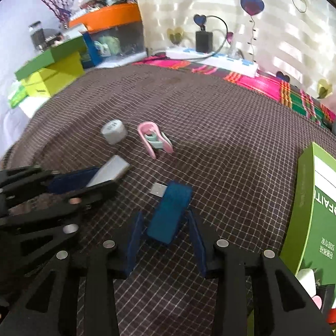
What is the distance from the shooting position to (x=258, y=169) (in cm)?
15.2

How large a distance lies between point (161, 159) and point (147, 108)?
10.0 cm

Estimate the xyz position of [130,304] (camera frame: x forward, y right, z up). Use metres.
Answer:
(0.087, -0.029, -0.106)

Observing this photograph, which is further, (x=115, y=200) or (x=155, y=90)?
(x=155, y=90)

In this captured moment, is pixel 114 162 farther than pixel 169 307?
Yes

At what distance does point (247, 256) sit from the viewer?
2.54 inches

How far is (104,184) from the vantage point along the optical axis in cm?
13.2

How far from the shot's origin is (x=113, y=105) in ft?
0.771

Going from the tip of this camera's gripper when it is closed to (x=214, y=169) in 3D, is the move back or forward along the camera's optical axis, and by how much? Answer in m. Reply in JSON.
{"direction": "forward", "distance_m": 0.026}

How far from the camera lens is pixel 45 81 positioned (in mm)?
291

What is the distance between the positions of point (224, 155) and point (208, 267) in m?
0.125

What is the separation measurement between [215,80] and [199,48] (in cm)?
16.1

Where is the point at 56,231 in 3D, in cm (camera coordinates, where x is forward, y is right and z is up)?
(7.2, -6.6, -3.8)

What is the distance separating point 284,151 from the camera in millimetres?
164

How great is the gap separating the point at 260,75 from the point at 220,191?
375 millimetres

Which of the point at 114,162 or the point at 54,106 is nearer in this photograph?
the point at 114,162

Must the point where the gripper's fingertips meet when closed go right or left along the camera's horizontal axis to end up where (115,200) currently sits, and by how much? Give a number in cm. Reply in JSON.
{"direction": "left", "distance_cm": 4.6}

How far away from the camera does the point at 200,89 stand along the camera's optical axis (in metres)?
0.250

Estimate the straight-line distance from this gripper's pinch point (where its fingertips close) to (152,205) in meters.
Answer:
0.017

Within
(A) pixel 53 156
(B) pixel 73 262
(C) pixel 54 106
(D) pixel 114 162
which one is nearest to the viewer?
(B) pixel 73 262

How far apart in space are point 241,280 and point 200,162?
12.4 centimetres

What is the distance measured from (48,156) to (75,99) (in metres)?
0.161

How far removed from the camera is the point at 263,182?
142 mm

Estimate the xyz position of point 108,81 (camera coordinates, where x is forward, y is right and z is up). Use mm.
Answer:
(302, -132, 196)

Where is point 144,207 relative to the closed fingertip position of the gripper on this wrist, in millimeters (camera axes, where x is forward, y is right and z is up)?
(8, -18, 6)

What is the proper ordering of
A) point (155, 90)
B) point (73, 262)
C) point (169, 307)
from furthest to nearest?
point (155, 90), point (169, 307), point (73, 262)

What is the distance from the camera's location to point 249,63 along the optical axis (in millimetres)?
305
